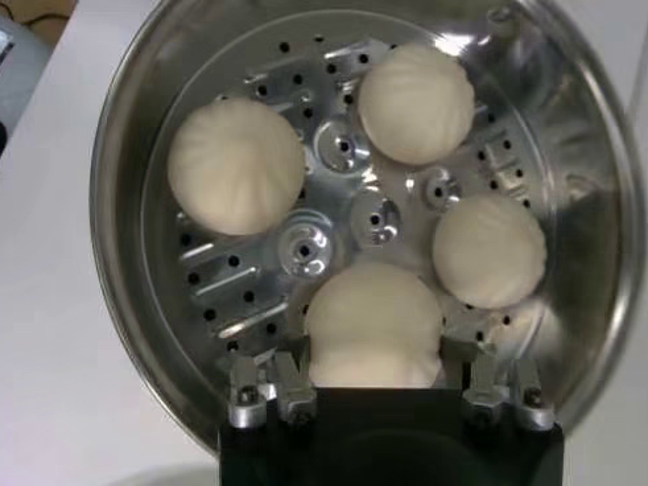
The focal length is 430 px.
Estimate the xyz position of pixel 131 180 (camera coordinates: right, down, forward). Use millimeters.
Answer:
(-104, -34, 242)

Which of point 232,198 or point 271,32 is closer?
point 232,198

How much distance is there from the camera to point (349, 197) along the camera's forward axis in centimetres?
27.5

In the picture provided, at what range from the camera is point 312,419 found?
5.77 inches

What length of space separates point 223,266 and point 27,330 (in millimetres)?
210

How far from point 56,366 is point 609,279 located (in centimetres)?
41.5

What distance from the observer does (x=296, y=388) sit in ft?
0.503

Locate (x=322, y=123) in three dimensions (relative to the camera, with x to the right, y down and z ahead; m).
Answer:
(0.000, -0.076, 0.278)

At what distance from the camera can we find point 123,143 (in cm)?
23.1

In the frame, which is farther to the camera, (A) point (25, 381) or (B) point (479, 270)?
(A) point (25, 381)

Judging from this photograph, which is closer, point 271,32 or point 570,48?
point 570,48

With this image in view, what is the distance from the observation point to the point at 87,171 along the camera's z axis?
15.28 inches

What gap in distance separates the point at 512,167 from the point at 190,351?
239 mm

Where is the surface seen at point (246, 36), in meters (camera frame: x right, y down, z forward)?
(-0.048, -0.129, 0.274)

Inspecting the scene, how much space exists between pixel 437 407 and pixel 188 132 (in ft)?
0.625

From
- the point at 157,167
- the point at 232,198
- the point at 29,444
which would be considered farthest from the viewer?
the point at 29,444

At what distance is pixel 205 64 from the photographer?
0.267 m

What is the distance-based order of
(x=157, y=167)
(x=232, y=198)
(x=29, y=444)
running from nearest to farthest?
(x=232, y=198) < (x=157, y=167) < (x=29, y=444)

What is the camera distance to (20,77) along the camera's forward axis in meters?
0.888

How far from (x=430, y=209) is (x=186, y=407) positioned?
18.6cm

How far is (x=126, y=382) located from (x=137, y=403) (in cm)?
2.1

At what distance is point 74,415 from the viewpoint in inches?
14.44

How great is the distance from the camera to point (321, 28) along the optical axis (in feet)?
0.937
